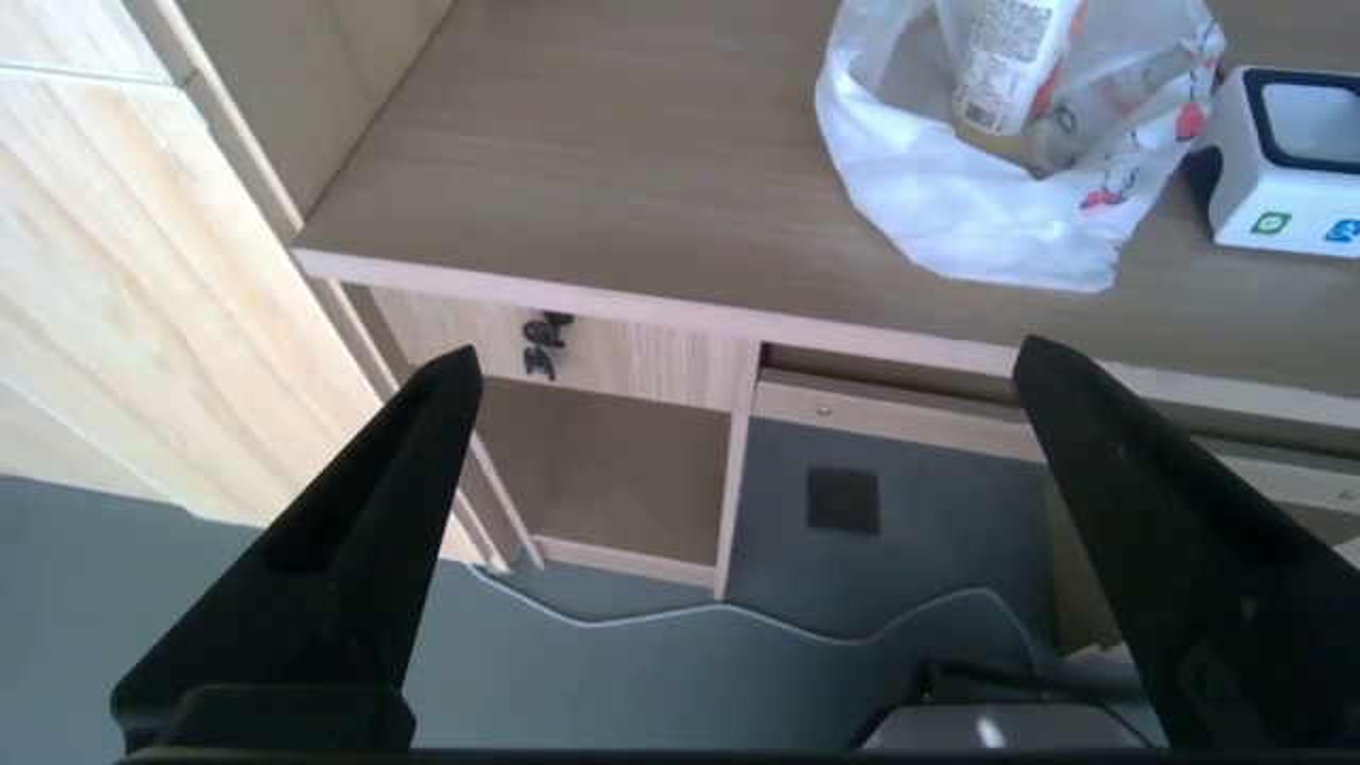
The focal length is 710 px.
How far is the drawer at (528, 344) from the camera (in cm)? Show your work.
Actual size: about 28.4 cm
Opposite edges: (389, 324), (748, 377)
Apparent size = sqrt((748 - 389)^2 + (377 - 324)^2) = 363 px
Distance from the camera = focal length * actual size / apparent size = 710 * 28.4 / 363 = 55.5 cm
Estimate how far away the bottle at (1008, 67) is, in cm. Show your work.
Actual size: about 6.6 cm
Opposite edges: (966, 53), (1056, 83)
Apparent size = sqrt((1056 - 966)^2 + (83 - 53)^2) = 95 px
Distance from the camera = focal length * actual size / apparent size = 710 * 6.6 / 95 = 49.3 cm
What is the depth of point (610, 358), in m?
0.537
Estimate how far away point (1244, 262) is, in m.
0.472
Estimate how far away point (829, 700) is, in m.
0.985
